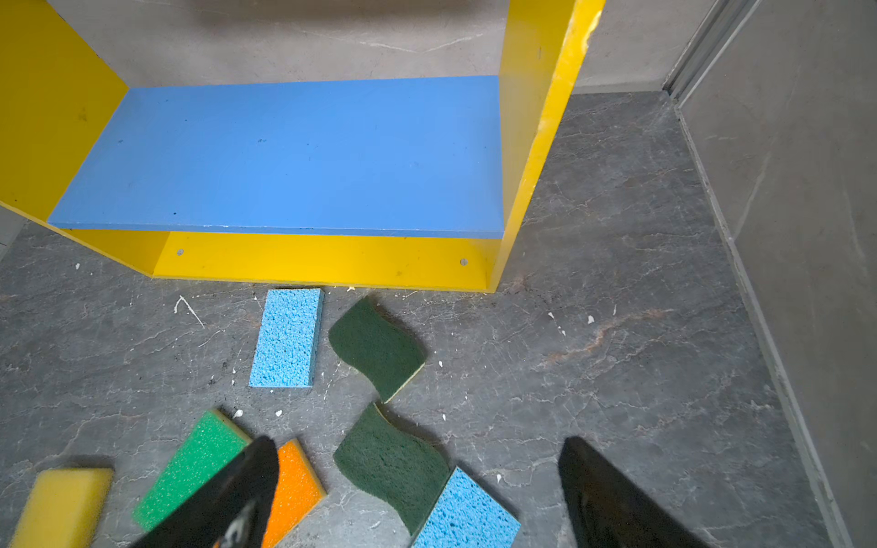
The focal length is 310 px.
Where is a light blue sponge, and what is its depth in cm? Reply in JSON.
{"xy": [284, 358], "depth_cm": 38.6}
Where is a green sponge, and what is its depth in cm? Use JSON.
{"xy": [388, 461], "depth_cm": 32.4}
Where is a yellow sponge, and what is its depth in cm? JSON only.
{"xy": [65, 501], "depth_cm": 33.3}
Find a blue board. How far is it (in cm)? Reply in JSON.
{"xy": [357, 156], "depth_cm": 33.0}
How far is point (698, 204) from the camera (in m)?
0.431
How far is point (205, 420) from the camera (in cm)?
36.0
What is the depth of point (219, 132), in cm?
36.5
